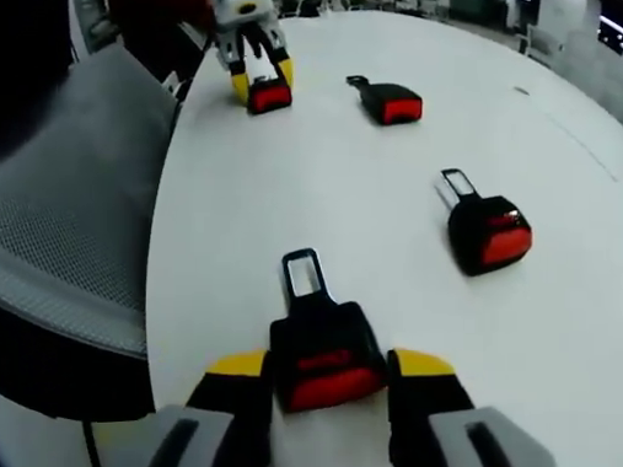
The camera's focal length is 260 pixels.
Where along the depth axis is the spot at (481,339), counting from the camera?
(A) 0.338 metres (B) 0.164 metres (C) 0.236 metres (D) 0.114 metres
D

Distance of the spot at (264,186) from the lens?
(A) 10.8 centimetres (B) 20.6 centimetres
B

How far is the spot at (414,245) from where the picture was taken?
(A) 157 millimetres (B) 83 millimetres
A

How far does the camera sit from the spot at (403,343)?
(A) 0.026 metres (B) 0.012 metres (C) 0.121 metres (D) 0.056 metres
C

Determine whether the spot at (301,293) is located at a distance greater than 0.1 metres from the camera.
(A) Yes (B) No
A

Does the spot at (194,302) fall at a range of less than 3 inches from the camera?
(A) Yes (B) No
B

